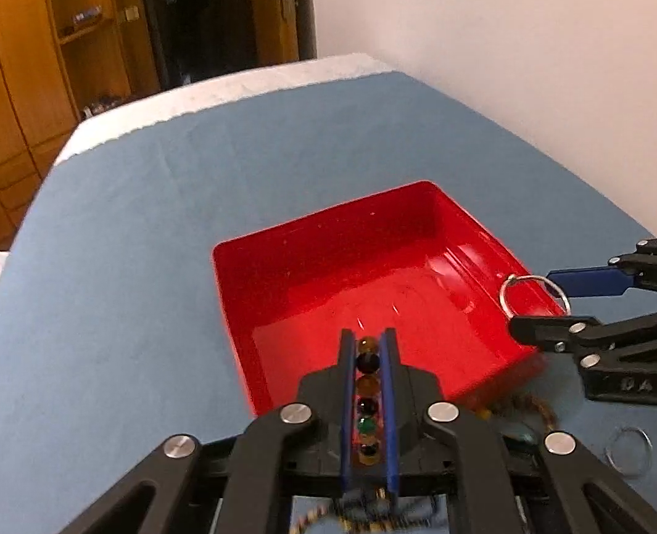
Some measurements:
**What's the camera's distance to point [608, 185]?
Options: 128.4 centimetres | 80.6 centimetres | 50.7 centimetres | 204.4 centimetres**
50.7 centimetres

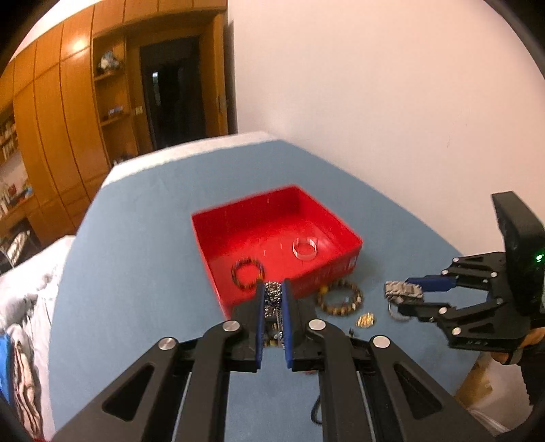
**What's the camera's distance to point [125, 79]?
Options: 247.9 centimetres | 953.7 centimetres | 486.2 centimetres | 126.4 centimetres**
126.4 centimetres

